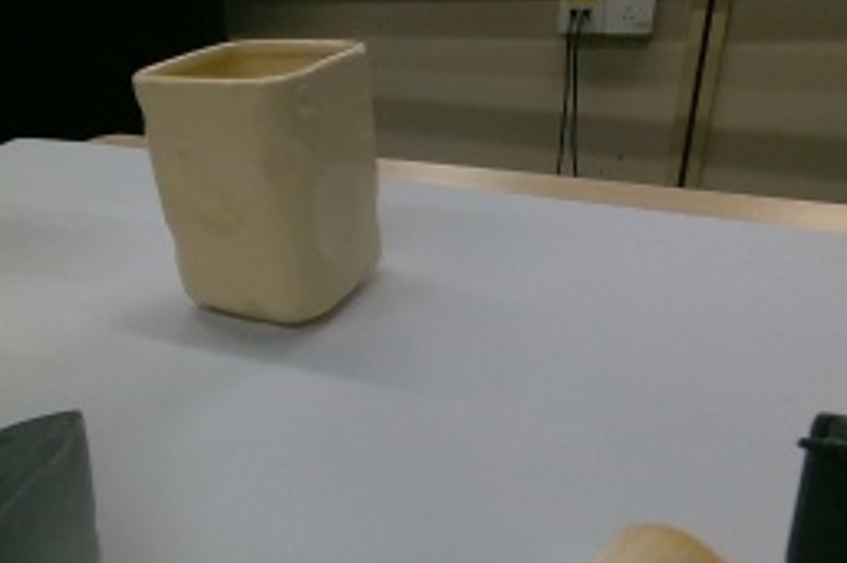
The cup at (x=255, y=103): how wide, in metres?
0.096 m
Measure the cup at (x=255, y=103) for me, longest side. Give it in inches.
5.4 in
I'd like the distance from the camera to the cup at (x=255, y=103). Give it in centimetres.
26.8 cm
